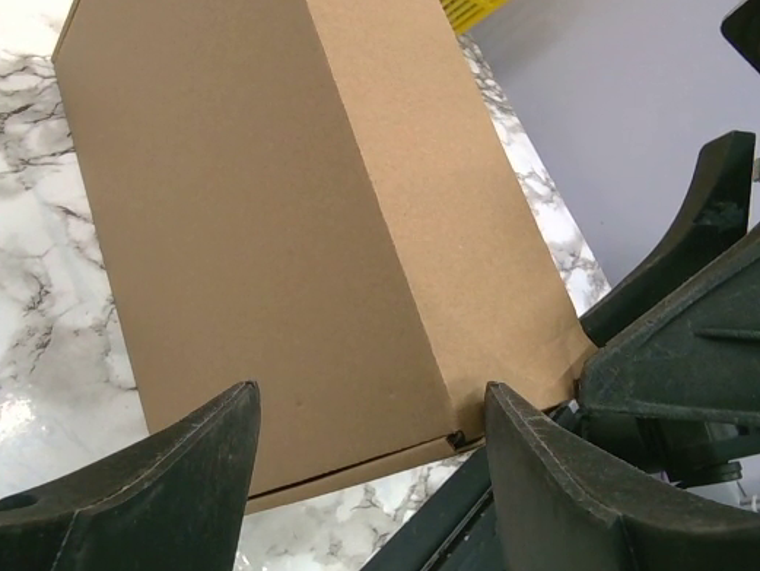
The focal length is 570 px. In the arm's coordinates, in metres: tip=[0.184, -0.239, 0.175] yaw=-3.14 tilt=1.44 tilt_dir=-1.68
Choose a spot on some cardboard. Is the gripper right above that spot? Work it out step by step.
Cardboard: at (320, 234)
Where the gripper would land: (139, 505)
Gap right in the image: about -0.014 m, after correcting for the viewing angle (in raw pixels, the point is right of the landing spot)
Gap up in the image: about 0.051 m
Image right, in the arm's axes = (cos(yaw), sin(yaw)) = (cos(-3.14), sin(-3.14)) = (-1.000, -0.002)
Image up, in the arm's axes = (-sin(yaw), cos(yaw)) = (0.002, -1.000)
Move = gap right * image right + gap up * image up = -0.014 * (-1.000, -0.002) + 0.051 * (0.002, -1.000) = (0.014, -0.051) m
Goal = tip + move = (0.184, -0.239) + (0.014, -0.051) = (0.198, -0.290) m
Distance to move = sqrt(0.014^2 + (-0.051)^2) = 0.053 m
Lined up (within 0.02 m)? 0.053 >= 0.02, so no
